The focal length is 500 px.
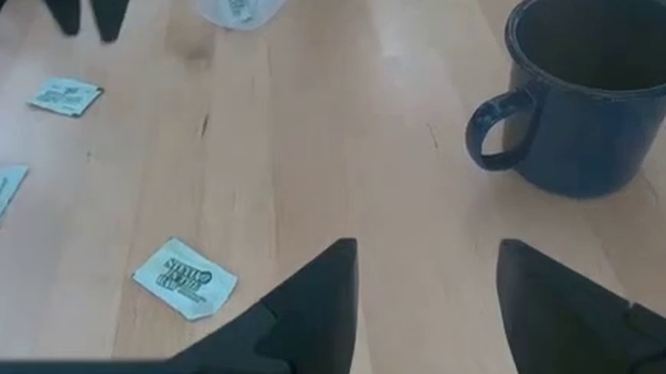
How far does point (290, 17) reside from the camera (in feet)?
1.539

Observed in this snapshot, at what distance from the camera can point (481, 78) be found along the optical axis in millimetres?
376

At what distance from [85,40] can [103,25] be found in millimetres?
183

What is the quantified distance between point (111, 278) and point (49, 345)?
4.7 cm

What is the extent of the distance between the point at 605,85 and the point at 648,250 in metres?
0.111

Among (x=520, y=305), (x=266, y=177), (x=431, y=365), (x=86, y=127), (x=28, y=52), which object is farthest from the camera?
(x=28, y=52)

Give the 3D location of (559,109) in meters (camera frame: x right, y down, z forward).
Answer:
(0.117, -0.040, 0.248)

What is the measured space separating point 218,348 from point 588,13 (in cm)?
30.8

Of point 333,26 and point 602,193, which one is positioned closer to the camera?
point 602,193

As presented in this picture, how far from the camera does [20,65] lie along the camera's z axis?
19.08 inches

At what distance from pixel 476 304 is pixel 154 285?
0.185 m

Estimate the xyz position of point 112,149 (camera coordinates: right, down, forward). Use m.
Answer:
(-0.163, -0.028, 0.390)

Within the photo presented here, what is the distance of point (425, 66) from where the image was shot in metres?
0.396

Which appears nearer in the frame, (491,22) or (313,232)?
(313,232)

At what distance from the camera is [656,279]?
0.834ft

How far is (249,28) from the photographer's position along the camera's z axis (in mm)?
466

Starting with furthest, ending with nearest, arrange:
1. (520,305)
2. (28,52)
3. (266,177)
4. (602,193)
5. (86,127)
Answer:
1. (28,52)
2. (86,127)
3. (266,177)
4. (602,193)
5. (520,305)

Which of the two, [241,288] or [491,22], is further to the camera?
[491,22]

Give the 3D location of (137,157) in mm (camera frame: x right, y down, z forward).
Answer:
(-142, -22, 380)

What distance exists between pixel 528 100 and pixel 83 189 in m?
0.303

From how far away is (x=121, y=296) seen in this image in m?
0.303

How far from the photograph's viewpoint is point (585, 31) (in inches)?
11.63

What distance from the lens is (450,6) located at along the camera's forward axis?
0.443m
